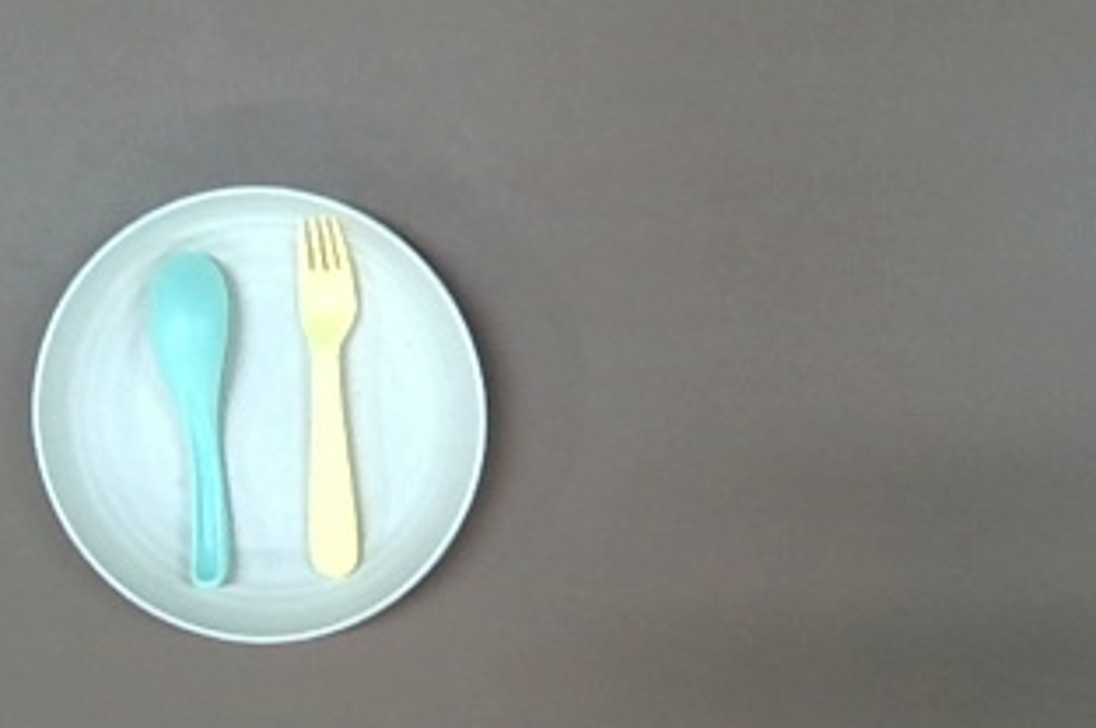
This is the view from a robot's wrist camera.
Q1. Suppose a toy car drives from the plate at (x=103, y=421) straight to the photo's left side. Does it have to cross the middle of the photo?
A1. No.

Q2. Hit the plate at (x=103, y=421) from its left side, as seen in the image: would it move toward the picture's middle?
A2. Yes.

